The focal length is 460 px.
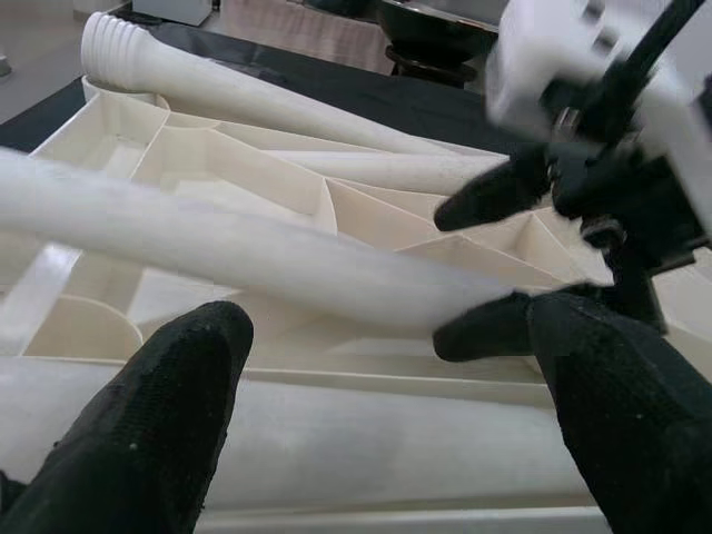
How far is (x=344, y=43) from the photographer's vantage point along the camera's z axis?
141.1 cm

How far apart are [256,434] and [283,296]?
7.0 cm

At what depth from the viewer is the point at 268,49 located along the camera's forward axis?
0.75 meters

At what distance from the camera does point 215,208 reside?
0.616 feet

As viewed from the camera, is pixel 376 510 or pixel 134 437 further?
pixel 376 510

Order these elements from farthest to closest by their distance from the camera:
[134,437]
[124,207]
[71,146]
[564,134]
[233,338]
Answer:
[71,146] > [124,207] > [564,134] > [233,338] > [134,437]

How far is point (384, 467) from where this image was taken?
142 mm

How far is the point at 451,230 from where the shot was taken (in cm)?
24.6

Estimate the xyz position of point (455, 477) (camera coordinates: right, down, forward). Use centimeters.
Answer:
(3.1, 6.8, 14.8)

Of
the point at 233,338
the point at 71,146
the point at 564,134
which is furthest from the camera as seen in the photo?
the point at 71,146

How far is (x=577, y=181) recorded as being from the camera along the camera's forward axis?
0.17 metres

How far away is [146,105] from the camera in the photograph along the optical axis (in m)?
0.35

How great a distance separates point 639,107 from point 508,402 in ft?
0.37

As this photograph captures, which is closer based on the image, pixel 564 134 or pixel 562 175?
pixel 564 134

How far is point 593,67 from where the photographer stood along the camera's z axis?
0.373ft

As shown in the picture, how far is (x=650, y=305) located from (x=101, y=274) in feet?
0.77

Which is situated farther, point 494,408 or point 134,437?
point 494,408

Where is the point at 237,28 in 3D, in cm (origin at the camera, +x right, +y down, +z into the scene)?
(-37.4, -72.6, 135.8)

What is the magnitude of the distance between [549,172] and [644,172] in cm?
5.1

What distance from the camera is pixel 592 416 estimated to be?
0.07m

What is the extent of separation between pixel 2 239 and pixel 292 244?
0.14 meters

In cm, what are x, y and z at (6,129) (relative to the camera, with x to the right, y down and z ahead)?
(-26.7, -10.5, 33.9)

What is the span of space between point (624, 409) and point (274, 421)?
9.7cm
